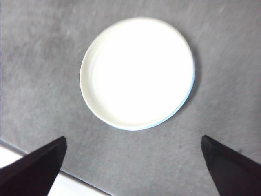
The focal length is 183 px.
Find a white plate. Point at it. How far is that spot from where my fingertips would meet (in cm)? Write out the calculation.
Where the fingertips would meet: at (135, 141), depth ~ 12.3 cm
White plate: at (136, 71), depth ~ 34.8 cm
Forward = object depth - fingertip depth = 34.8 - 12.3 = 22.5 cm
Right of the fingertips ~ 0.5 cm
Down from the fingertips ~ -7.9 cm
Straight-line distance = sqrt(forward**2 + right**2 + down**2) = sqrt(22.5**2 + 0.5**2 + (-7.9)**2) = 23.9 cm
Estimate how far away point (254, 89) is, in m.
0.275
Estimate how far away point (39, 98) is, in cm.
41.1
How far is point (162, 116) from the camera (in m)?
0.295
